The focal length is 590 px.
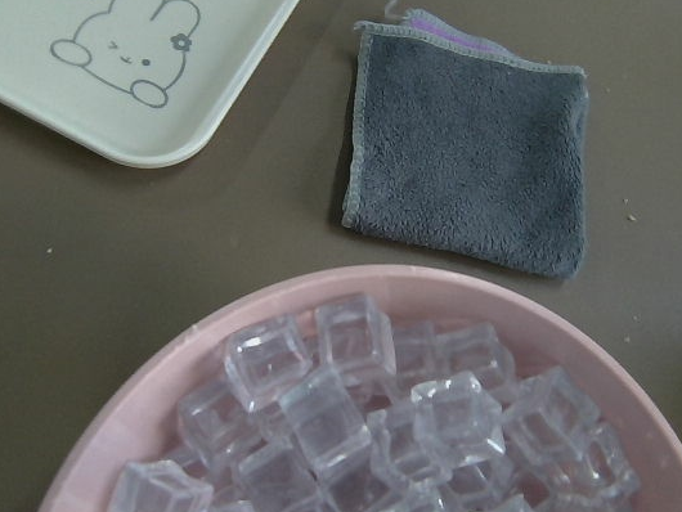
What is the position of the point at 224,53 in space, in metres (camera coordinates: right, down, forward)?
(-0.059, -0.102, 0.303)

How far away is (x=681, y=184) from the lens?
33.6 centimetres

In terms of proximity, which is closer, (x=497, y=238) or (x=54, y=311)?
(x=54, y=311)

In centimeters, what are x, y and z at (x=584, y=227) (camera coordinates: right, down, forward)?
(12.2, -1.4, 29.8)

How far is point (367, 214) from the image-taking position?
0.28m

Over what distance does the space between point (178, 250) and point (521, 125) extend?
0.616ft

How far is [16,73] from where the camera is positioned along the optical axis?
280 mm

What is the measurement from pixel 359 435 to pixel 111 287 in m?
0.13

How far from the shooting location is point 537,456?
20.9 centimetres

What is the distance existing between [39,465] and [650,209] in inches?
12.72

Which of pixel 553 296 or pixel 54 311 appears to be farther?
pixel 553 296

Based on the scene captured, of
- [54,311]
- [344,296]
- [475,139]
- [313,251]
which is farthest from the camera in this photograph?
[475,139]

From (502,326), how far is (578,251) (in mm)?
106

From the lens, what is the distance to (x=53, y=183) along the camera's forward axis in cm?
26.8

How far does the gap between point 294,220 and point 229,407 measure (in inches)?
4.50

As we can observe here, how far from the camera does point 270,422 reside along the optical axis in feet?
0.64

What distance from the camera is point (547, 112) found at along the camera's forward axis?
31.8 cm

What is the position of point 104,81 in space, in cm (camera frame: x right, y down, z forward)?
(-11.3, -8.3, 28.7)

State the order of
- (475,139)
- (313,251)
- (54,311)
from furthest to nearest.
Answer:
(475,139)
(313,251)
(54,311)

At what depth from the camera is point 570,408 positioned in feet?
0.68

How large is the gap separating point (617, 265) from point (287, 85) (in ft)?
0.64

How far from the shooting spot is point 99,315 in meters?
0.26

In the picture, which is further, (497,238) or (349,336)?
(497,238)
